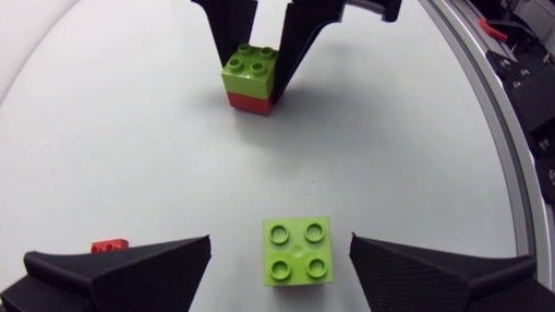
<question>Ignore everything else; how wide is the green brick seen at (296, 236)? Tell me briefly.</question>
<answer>Approximately 30 millimetres.</answer>
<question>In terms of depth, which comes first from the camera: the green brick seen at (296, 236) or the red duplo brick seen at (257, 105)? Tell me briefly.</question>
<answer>That's the green brick.</answer>
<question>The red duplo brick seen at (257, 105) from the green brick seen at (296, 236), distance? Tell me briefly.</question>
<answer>About 101 millimetres, straight-line.</answer>
